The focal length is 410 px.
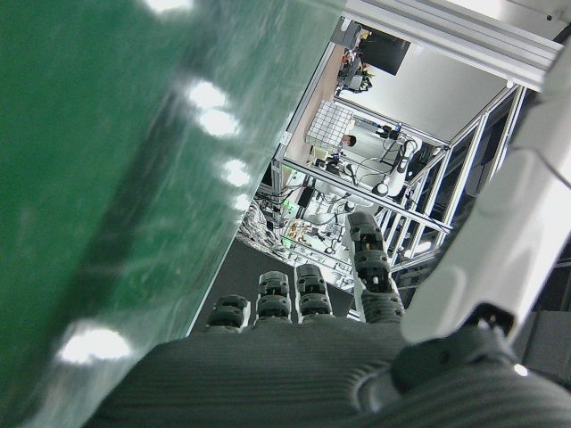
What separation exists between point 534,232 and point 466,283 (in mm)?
14

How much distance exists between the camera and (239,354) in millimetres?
86

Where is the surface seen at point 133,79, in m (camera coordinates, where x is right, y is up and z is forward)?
(-0.028, 0.025, 0.075)

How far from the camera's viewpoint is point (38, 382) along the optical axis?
0.091 metres

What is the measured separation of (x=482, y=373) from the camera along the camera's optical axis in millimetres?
65

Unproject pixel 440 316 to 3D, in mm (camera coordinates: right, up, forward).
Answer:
(27, -18, 74)

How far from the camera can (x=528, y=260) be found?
0.226 ft

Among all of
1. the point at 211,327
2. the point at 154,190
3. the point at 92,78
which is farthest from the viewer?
the point at 211,327

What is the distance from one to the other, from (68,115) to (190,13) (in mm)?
37

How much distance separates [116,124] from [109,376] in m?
0.099

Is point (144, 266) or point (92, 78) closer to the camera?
point (92, 78)

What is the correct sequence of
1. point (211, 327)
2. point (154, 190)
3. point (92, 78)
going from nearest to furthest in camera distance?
point (92, 78), point (154, 190), point (211, 327)

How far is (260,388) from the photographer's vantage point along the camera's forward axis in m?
0.077

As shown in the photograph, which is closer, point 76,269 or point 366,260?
point 76,269

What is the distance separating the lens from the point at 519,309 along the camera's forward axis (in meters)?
0.070

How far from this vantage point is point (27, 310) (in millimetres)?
75

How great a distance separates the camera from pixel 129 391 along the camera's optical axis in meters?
0.081

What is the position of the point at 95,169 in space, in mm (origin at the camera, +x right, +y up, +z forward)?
(-35, 9, 76)

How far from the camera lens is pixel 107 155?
0.255 ft

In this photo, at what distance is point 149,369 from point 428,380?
0.054 meters

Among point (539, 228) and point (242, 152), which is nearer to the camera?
point (539, 228)

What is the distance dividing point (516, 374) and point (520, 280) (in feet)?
0.050
